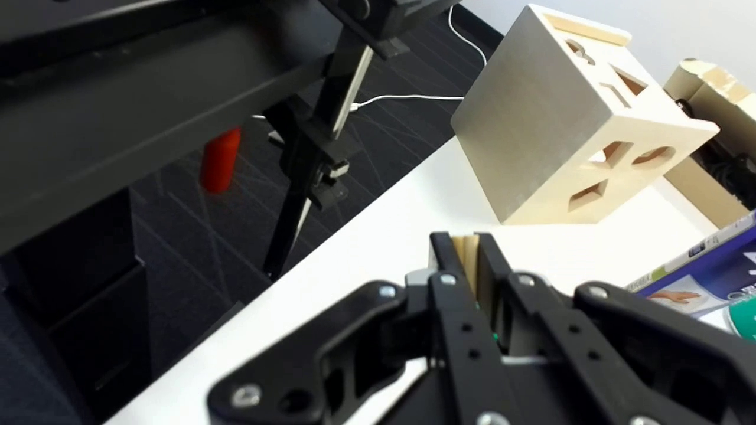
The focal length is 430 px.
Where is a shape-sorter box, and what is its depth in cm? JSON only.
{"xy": [531, 118], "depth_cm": 37.8}
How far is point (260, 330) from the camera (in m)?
0.267
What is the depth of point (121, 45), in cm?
15.9
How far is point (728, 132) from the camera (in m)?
0.597
